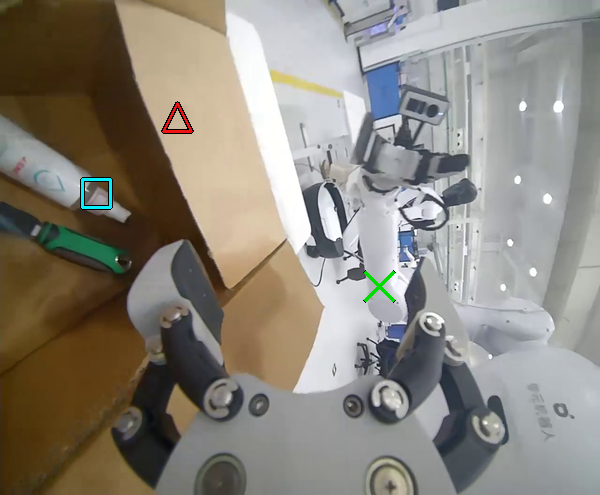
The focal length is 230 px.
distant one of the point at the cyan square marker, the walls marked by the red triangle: the point at the cyan square marker
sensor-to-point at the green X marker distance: 519 millimeters
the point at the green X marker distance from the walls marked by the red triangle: 483 millimeters
